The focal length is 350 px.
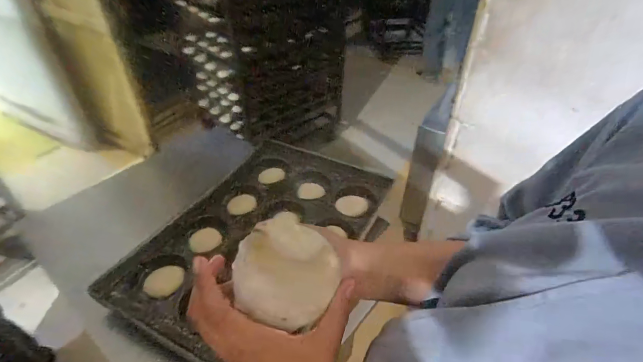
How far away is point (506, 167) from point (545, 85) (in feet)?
0.808

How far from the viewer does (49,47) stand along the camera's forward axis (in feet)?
6.081

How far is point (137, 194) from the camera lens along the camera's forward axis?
999 mm

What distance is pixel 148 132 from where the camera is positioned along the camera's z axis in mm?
2257

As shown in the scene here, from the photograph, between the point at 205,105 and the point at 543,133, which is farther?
the point at 205,105

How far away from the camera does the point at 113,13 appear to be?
164.2 cm

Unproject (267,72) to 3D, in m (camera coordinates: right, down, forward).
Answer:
(-0.283, -0.569, 1.864)

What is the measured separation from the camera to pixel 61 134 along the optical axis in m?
2.368

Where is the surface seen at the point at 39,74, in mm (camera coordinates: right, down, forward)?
(-1721, -653, 2225)

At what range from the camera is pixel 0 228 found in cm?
160.1

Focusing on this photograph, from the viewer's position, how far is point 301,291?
0.283m

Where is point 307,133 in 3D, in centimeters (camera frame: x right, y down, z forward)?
(-8.7, -30.8, 230.5)

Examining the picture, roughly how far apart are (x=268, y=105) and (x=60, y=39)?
1.061 m

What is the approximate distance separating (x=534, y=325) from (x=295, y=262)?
165mm

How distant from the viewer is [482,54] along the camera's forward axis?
0.775 m

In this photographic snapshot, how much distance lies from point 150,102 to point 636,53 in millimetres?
2206

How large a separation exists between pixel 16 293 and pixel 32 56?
1453 millimetres

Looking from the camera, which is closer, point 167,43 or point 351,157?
point 167,43

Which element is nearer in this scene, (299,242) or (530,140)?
(299,242)

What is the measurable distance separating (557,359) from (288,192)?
734 millimetres

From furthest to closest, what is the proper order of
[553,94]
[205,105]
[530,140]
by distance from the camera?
1. [205,105]
2. [530,140]
3. [553,94]

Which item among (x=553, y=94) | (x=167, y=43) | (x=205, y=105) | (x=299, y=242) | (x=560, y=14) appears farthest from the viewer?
(x=205, y=105)

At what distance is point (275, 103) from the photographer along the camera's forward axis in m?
2.068
